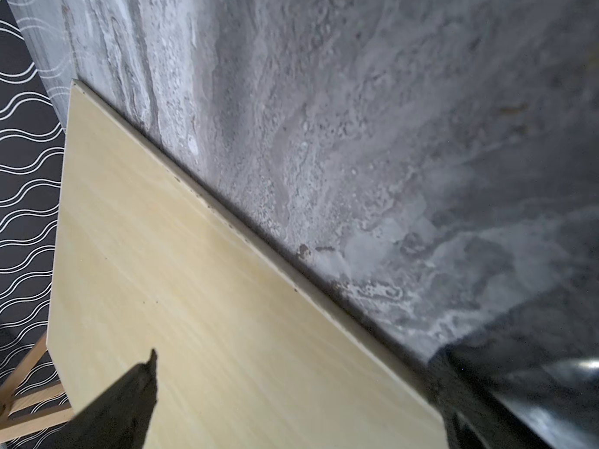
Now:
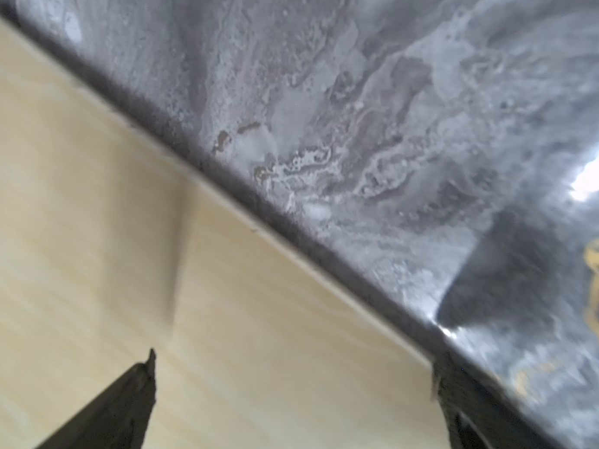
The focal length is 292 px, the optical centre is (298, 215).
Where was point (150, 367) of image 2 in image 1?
on the gripper
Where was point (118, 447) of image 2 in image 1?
on the gripper
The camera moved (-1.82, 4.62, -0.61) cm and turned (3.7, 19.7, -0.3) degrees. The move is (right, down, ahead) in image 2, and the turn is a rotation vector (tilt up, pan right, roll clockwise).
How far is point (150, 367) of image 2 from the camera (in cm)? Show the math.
In image 1: it moves with the camera, so can't triangulate
Estimated depth: about 14.4 cm
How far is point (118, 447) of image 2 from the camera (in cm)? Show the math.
In image 1: it moves with the camera, so can't triangulate
Estimated depth: about 8.3 cm
